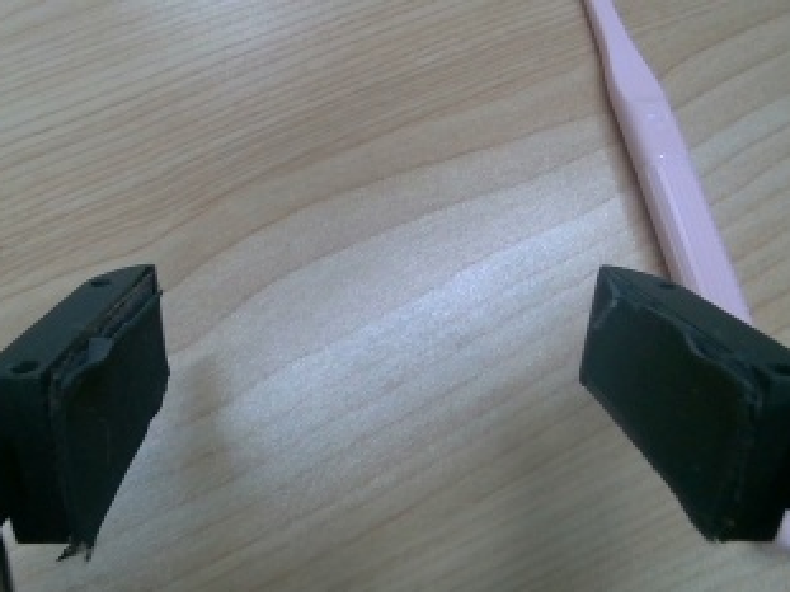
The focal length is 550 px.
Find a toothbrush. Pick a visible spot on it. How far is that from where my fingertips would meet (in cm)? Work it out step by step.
Where the fingertips would meet: at (389, 315), depth ~ 11.2 cm
Toothbrush: at (689, 240), depth ~ 12.4 cm
Forward = object depth - fingertip depth = 12.4 - 11.2 = 1.2 cm
Right of the fingertips ~ 6.9 cm
Down from the fingertips ~ -1.7 cm
Distance = sqrt(forward**2 + right**2 + down**2) = sqrt(1.2**2 + 6.9**2 + (-1.7)**2) = 7.2 cm
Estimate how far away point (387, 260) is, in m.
0.129
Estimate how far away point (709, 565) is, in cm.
10.6
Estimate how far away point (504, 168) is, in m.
0.138
